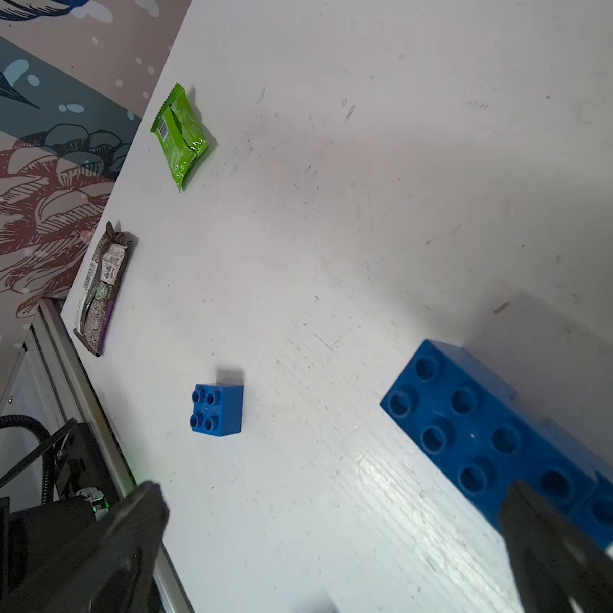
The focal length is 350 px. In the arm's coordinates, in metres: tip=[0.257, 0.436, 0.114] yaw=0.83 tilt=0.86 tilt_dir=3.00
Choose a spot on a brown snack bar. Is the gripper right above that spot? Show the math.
Brown snack bar: at (101, 287)
Where the gripper would land: (441, 447)
Offset right in the image ~ -0.342 m
Offset up in the image ~ 0.119 m
Image right, in the arm's axes = (cos(yaw), sin(yaw)) = (cos(0.83), sin(0.83)) = (0.675, 0.738)
Image up, in the arm's axes = (-sin(yaw), cos(yaw)) = (-0.738, 0.675)
Move = offset right * image right + offset up * image up = -0.342 * (0.675, 0.738) + 0.119 * (-0.738, 0.675) = (-0.319, -0.172) m
New position = tip + move = (0.257, 0.436) + (-0.319, -0.172) = (-0.062, 0.264) m
Length of the move = sqrt((-0.319)**2 + (-0.172)**2) = 0.362 m
Lined up (within 0.02 m)? 0.362 >= 0.02, so no
